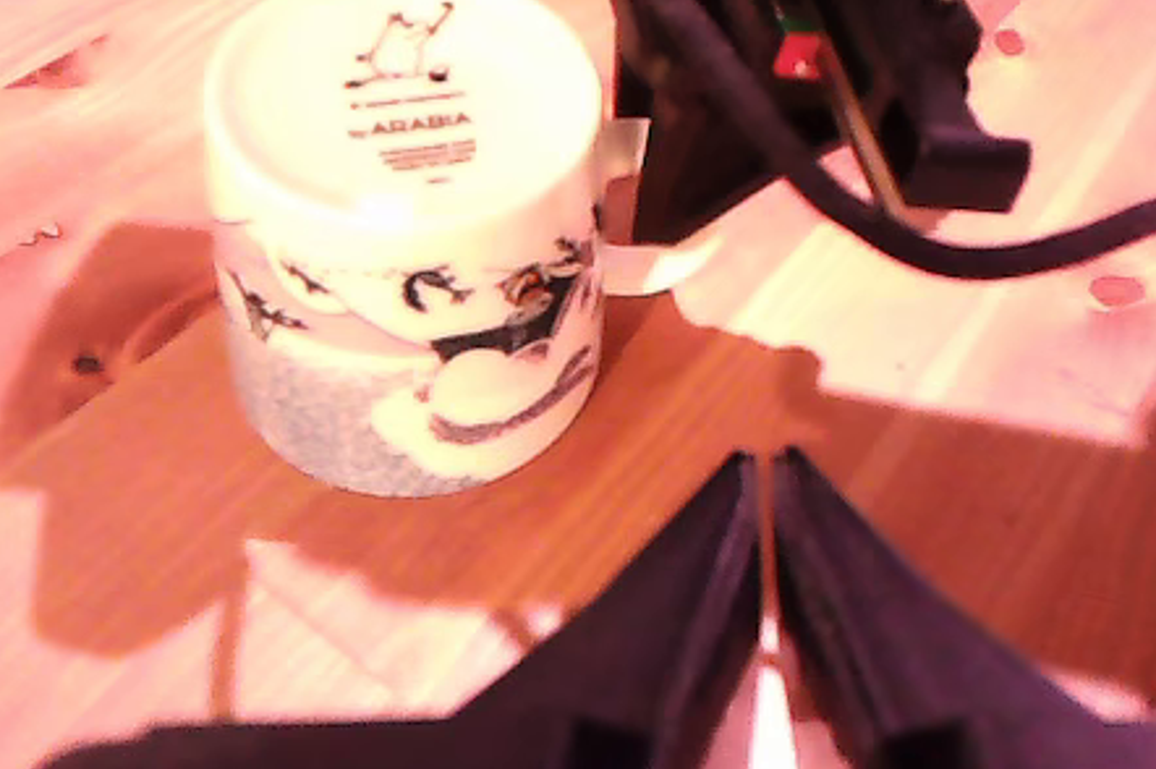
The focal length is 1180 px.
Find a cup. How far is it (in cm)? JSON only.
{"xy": [406, 244], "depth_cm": 19.8}
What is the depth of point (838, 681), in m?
0.087
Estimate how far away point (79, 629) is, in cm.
22.3
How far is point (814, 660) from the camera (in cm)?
9.8
